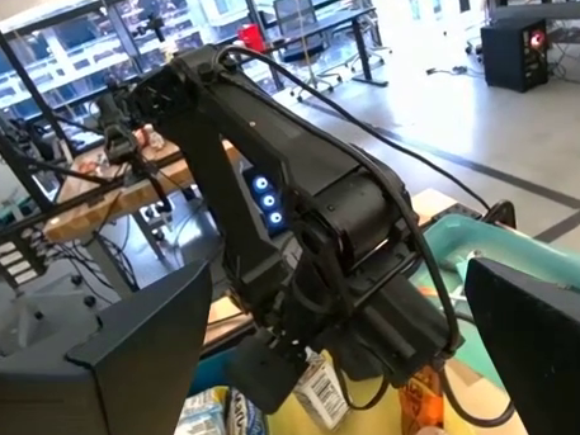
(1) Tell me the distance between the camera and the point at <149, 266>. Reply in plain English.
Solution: Around 8.8ft.
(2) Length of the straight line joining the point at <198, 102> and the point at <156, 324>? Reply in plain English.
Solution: About 1.0ft apart.
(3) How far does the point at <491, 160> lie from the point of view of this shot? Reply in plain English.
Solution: I'd say 8.2ft.
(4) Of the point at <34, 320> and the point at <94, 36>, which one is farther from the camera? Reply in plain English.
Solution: My answer is the point at <94, 36>.
